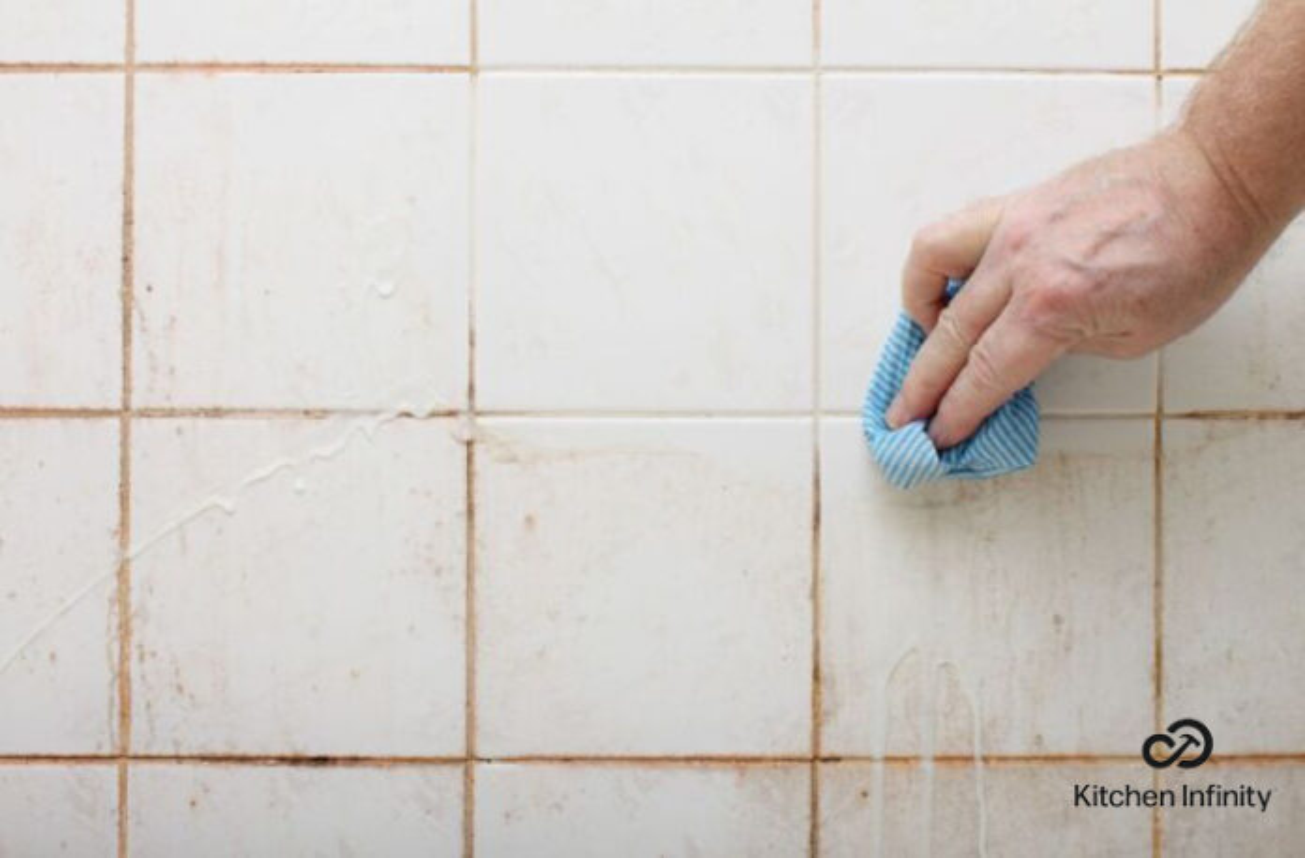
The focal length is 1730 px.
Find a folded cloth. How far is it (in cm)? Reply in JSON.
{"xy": [915, 444], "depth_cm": 73.0}
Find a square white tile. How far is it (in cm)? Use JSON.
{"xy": [944, 173], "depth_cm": 75.7}
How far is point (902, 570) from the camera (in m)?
0.76
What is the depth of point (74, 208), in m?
0.76
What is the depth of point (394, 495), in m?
0.76
